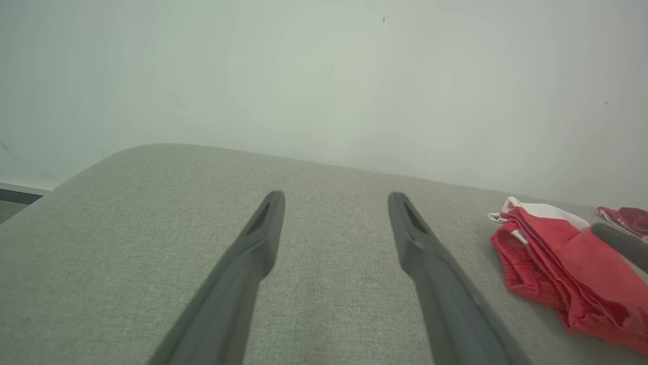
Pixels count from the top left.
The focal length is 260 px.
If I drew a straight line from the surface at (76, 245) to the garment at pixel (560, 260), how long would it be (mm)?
444 millimetres
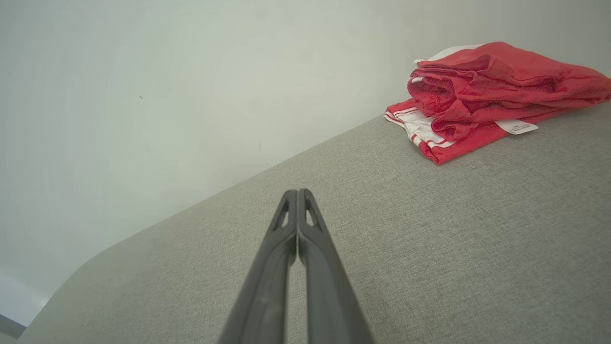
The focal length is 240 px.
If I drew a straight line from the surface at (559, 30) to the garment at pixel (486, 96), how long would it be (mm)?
609 millimetres
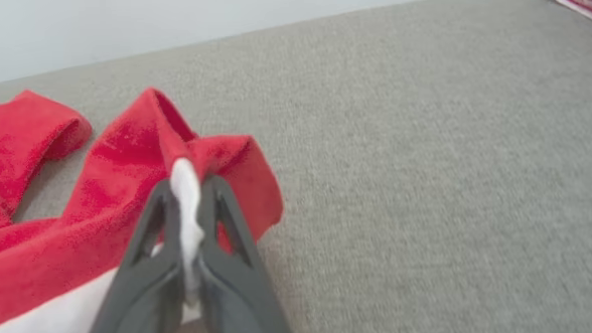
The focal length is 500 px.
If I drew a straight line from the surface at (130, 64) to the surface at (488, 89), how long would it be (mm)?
247 millimetres
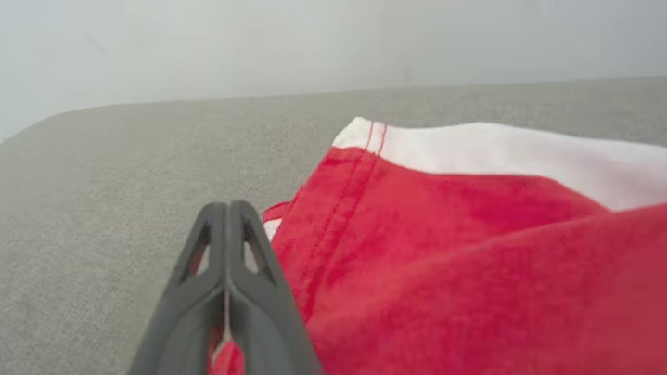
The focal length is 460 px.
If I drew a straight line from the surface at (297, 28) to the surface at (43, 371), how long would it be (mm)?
447 millimetres
